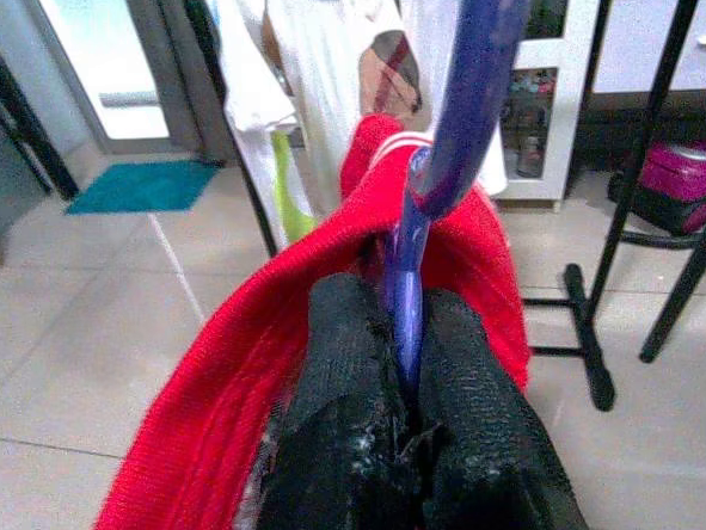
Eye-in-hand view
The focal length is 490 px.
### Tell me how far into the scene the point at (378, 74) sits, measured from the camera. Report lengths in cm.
58.3 cm.

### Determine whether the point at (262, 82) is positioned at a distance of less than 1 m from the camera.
Yes.

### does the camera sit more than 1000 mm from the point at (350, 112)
No.

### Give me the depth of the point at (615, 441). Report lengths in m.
0.845 m.

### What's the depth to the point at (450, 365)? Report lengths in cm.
6.7 cm.

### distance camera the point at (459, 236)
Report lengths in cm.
10.3 cm.

